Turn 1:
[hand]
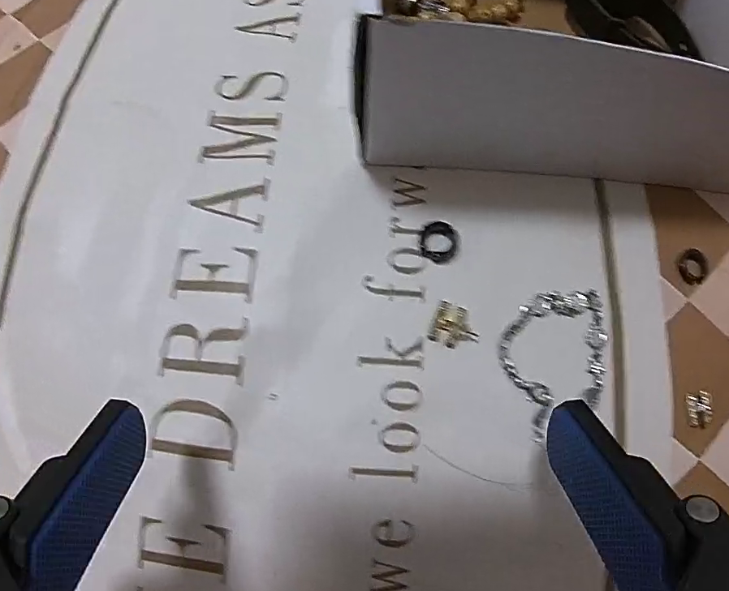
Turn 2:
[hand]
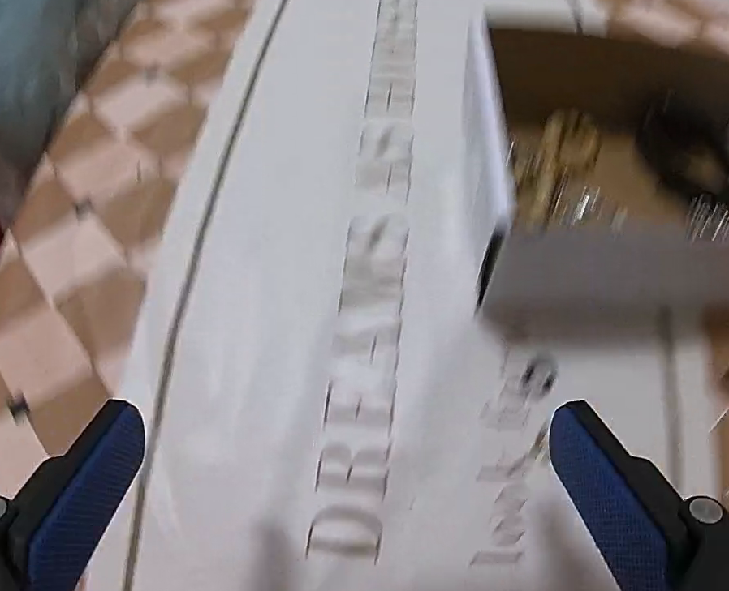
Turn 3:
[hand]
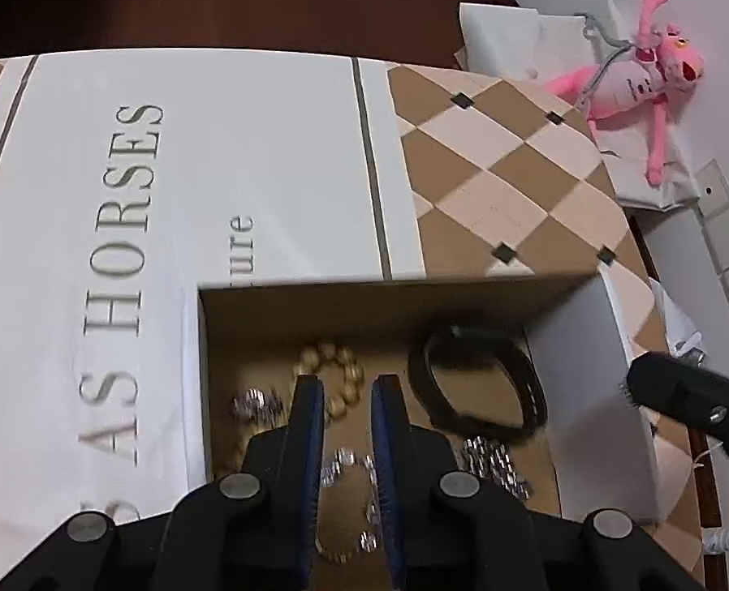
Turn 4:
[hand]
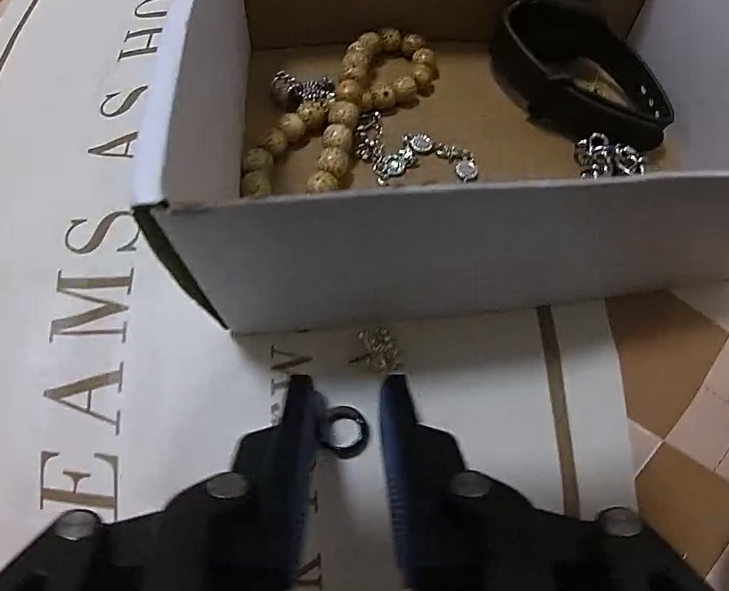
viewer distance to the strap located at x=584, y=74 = 17.8cm
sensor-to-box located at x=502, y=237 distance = 9.2cm
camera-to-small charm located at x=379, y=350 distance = 13.6cm
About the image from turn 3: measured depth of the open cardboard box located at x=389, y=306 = 19.8cm
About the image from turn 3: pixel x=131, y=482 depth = 18.8cm
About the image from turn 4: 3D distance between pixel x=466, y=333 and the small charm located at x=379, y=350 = 2.5cm
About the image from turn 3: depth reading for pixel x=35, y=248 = 21.2cm
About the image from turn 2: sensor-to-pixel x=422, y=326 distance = 21.1cm
